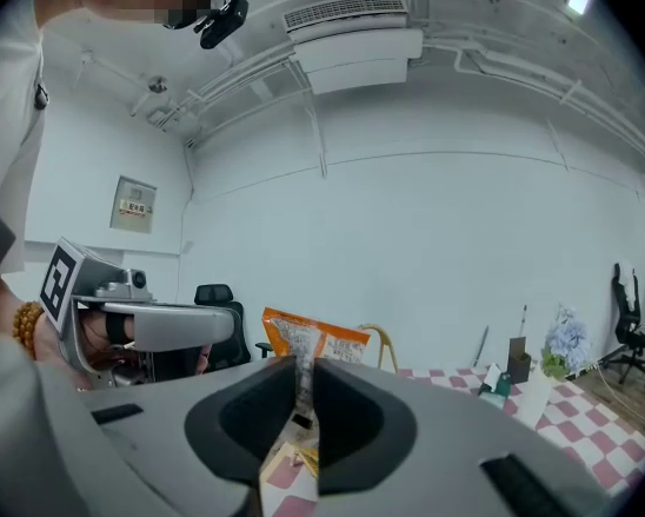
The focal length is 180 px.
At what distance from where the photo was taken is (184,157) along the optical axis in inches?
66.87

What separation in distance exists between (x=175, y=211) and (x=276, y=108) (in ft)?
5.309

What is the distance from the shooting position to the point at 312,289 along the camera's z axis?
1.341 metres

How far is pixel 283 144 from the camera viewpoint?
4.854 ft

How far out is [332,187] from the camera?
1.338 metres

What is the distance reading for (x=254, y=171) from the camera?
61.27 inches

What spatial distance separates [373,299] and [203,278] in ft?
5.705

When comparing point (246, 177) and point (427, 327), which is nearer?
point (427, 327)

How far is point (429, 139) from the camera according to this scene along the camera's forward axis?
1152 millimetres

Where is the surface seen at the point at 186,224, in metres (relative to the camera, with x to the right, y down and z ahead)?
(-1.618, -0.432, 1.756)

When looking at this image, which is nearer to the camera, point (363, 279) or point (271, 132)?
point (363, 279)

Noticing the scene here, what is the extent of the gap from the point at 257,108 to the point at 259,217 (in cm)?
123.7

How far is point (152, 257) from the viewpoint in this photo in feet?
4.607

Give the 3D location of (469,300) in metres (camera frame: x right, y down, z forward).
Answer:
(1.028, 0.280, 1.035)

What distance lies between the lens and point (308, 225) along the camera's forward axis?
1377mm

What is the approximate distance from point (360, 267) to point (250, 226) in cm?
104.2

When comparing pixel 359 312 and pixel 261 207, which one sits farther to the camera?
pixel 261 207

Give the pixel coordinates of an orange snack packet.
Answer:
[316, 337]
